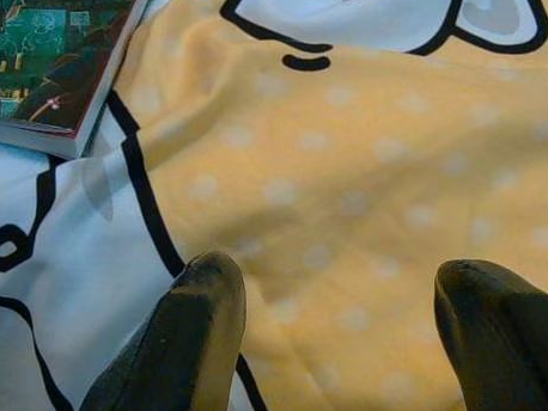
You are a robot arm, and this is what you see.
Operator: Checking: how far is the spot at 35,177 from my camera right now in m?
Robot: 0.188 m
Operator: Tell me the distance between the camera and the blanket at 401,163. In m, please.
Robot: 0.191 m
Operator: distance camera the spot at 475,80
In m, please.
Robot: 0.211 m
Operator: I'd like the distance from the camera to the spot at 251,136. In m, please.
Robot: 0.191 m
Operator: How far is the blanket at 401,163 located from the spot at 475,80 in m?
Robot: 0.057 m
